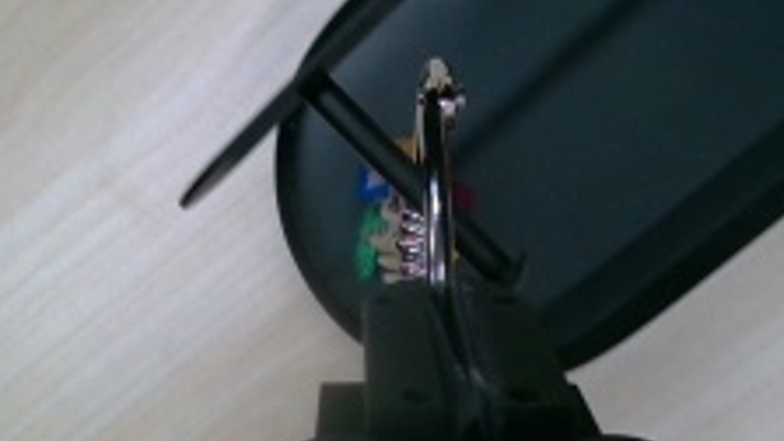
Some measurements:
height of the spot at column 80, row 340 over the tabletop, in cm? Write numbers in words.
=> Zero centimetres.
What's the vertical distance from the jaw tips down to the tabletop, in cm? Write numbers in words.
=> Eighteen centimetres.
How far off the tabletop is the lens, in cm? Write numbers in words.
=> Twenty-nine centimetres.
